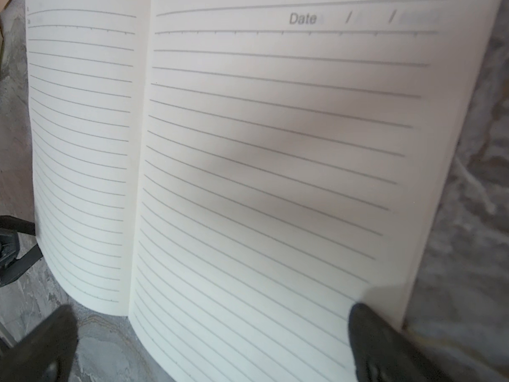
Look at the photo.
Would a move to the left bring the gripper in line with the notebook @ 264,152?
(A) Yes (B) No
(B) No

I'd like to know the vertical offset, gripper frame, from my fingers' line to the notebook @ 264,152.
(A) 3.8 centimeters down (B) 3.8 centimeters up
(B) 3.8 centimeters up

